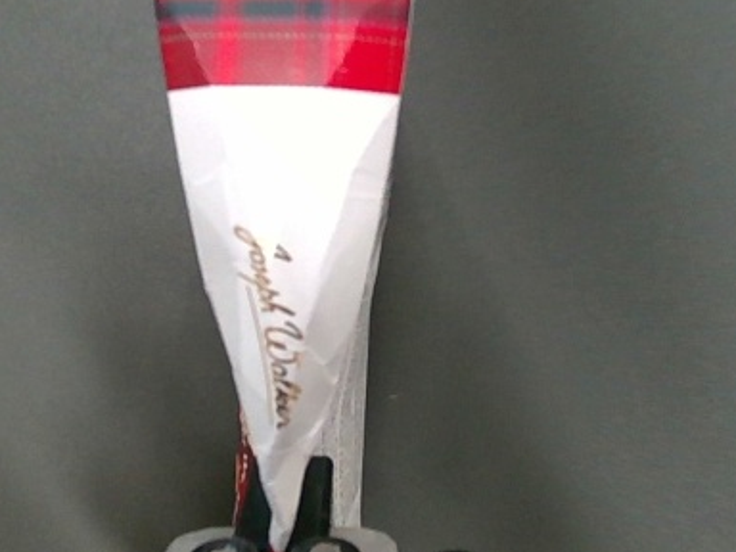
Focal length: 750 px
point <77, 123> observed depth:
8.9 inches
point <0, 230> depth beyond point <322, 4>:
4.3 inches
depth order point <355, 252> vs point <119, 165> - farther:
Point <119, 165>
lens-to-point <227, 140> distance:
4.8 inches
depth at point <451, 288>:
9.5 inches
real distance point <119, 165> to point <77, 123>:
0.7 inches
